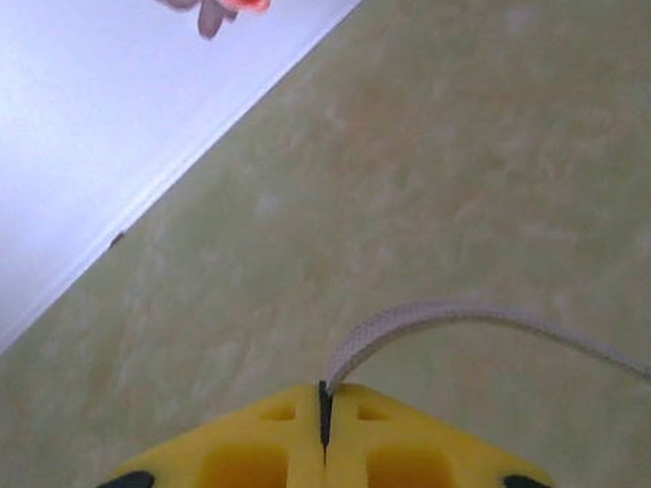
Estimate how far from the lens point (92, 429) is.
356 millimeters
I'd like the distance from the camera to point (394, 65).
343 millimeters
From this vantage point, how far off is point (368, 457)?
71 millimeters
So how much further back is point (34, 298) than point (146, 419), then?
96 millimeters
Next: point (179, 40) or point (507, 217), which is closer to the camera?
Point (507, 217)
I'm wondering how far point (146, 419) is from point (179, 40).
235 millimeters
What is the Euclidean distance between point (368, 457) and point (92, 429)?
336 millimeters
